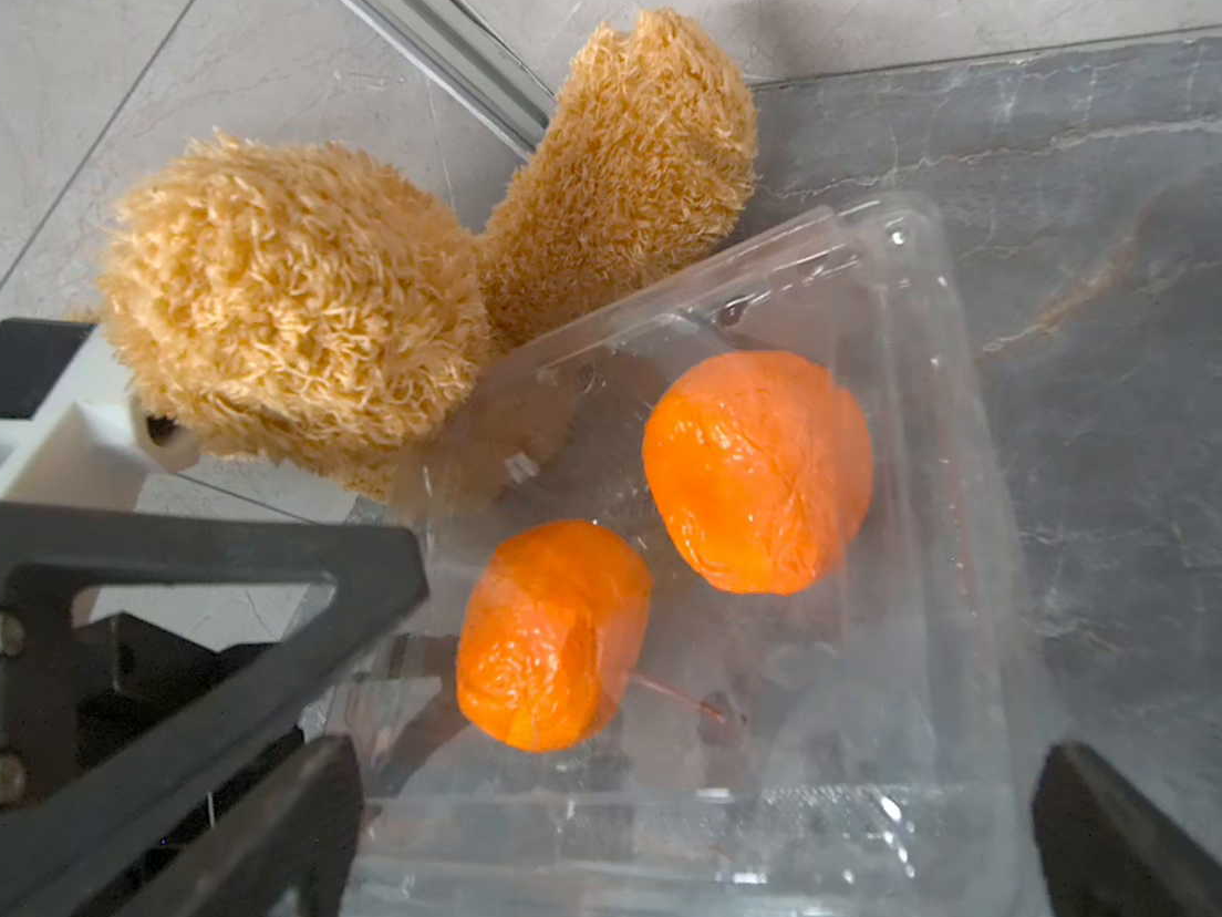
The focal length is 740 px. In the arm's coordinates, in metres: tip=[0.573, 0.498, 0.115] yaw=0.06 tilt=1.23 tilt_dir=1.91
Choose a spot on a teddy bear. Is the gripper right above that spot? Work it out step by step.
Teddy bear: at (292, 307)
Going straight down, the gripper lands at: (973, 856)
Offset right in the image ≈ -0.068 m
Offset up in the image ≈ 0.077 m
Image right, in the arm's axes = (cos(yaw), sin(yaw)) = (cos(0.06), sin(0.06)) = (0.998, 0.060)
Image up, in the arm's axes = (-sin(yaw), cos(yaw)) = (-0.060, 0.998)
Move = offset right × image right + offset up × image up = -0.068 × (0.998, 0.060) + 0.077 × (-0.060, 0.998) = (-0.072, 0.073) m
New position = tip + move = (0.573, 0.498) + (-0.072, 0.073) = (0.501, 0.571) m
Length of the move = √((-0.072)² + 0.073²) = 0.103 m
Lined up (within 0.02 m)? 0.103 ≥ 0.02, so no
